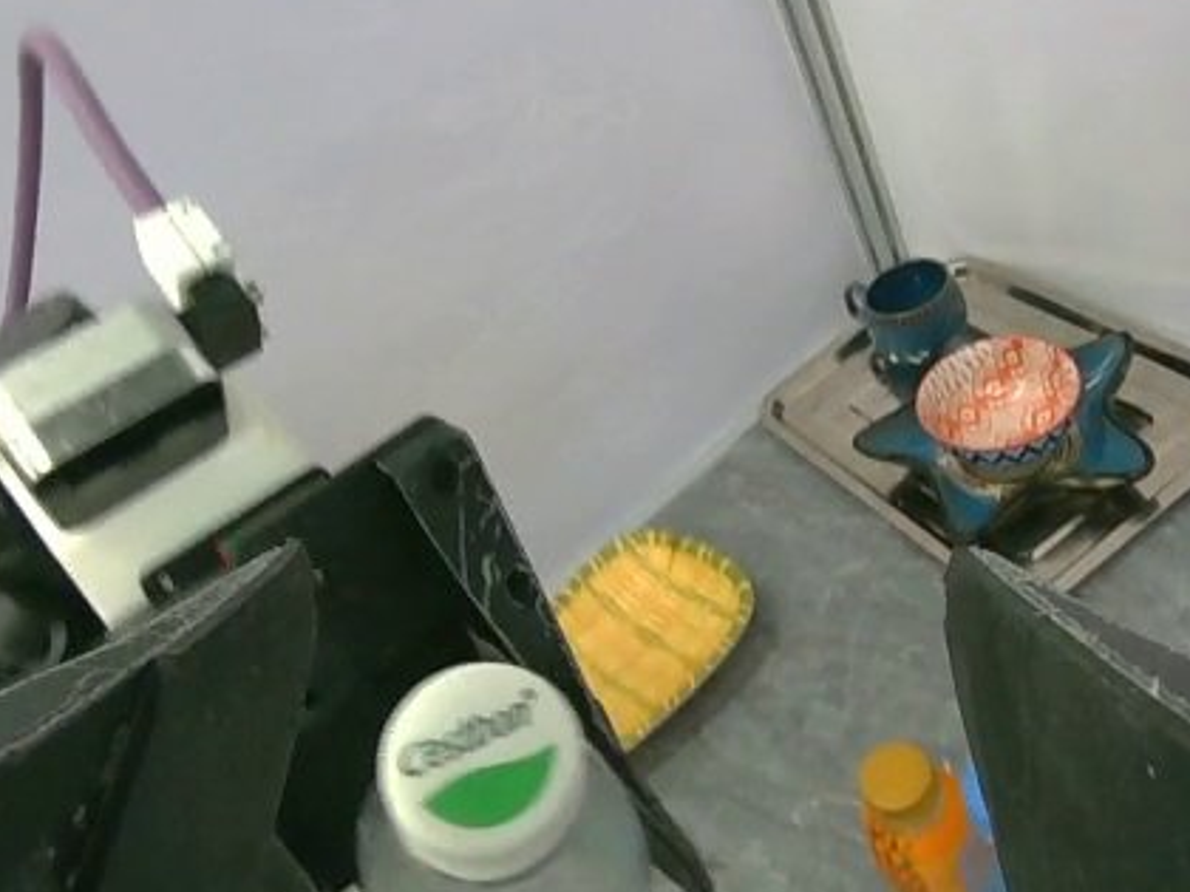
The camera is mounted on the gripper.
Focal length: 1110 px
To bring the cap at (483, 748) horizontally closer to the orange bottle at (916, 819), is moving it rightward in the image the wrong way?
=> no
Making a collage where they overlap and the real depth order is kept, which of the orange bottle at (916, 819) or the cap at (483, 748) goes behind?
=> the orange bottle
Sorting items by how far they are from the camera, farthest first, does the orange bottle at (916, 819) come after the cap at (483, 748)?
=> no
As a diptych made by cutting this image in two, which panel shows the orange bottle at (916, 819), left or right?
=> right
